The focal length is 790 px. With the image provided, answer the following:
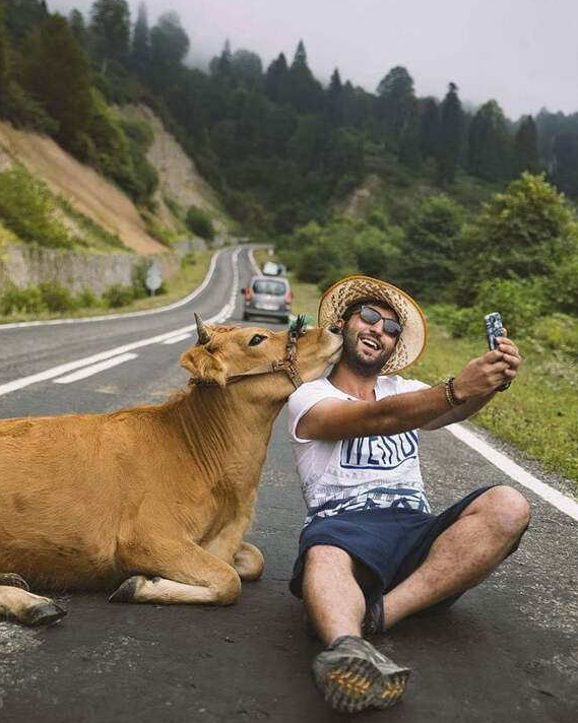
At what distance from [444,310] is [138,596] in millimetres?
24394

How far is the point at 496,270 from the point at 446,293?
433cm

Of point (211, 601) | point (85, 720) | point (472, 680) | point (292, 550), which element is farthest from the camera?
point (292, 550)

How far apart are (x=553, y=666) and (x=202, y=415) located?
197 centimetres

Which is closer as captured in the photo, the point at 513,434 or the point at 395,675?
the point at 395,675

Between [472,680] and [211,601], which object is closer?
[472,680]

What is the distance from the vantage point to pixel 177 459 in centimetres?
391

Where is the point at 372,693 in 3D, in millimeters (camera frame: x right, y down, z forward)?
(276, 1098, 2627)

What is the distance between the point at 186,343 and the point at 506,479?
12127mm

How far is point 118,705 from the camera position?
2.67m

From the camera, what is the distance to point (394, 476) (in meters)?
3.85

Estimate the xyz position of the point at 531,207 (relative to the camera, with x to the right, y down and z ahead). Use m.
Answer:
(8.20, -5.20, 26.66)

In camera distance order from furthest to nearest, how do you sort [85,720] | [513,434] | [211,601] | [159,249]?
[159,249], [513,434], [211,601], [85,720]

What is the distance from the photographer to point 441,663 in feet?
10.5

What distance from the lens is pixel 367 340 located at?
3970mm

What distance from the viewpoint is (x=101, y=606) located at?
358 centimetres

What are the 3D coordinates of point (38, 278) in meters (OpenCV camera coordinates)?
(-9.92, -3.27, 31.25)

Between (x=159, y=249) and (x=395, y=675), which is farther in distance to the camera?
(x=159, y=249)

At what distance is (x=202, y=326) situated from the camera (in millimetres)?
3730

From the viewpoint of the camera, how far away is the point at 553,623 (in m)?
3.68

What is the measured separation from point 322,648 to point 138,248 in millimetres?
57987

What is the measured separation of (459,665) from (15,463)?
2.15 meters

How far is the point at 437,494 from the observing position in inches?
236
